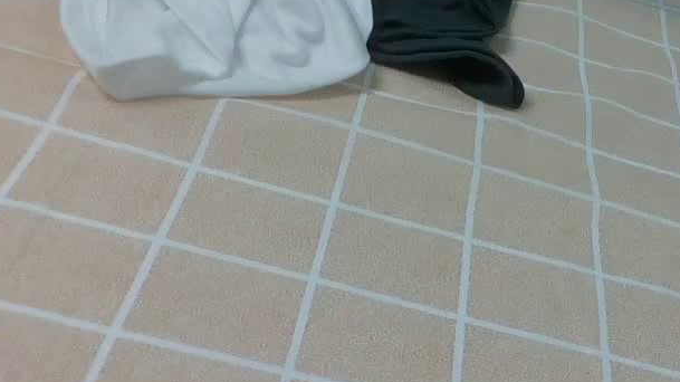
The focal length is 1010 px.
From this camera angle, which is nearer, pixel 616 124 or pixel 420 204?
pixel 420 204

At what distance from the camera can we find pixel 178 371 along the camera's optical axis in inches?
11.56

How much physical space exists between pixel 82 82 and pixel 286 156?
83mm

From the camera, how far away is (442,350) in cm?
31.5

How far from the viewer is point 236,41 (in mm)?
408

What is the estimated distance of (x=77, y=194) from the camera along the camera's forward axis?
1.139ft

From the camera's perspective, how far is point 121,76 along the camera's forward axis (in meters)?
0.388

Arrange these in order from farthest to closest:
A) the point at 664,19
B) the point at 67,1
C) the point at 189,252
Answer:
the point at 664,19
the point at 67,1
the point at 189,252

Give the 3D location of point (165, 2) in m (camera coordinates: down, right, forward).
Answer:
(-0.073, -0.067, 0.404)

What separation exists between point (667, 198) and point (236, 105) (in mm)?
177

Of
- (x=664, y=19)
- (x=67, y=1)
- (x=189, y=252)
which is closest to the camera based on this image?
(x=189, y=252)

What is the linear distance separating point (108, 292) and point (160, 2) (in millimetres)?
137

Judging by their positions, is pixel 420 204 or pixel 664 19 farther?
pixel 664 19

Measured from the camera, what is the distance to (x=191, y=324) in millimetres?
309

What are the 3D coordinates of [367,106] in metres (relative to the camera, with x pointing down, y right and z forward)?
(-0.035, 0.012, 0.418)

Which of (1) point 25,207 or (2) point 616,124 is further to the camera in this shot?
(2) point 616,124

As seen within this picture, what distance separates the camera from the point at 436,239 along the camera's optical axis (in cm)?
35.7

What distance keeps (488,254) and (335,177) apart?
0.212 ft

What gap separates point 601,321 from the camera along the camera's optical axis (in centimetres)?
33.5

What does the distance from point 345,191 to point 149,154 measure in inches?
2.78

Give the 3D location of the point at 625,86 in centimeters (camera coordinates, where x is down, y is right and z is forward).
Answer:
(-5.0, 13.6, 46.9)

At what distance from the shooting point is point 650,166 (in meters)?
0.416

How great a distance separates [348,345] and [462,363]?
3.6 cm
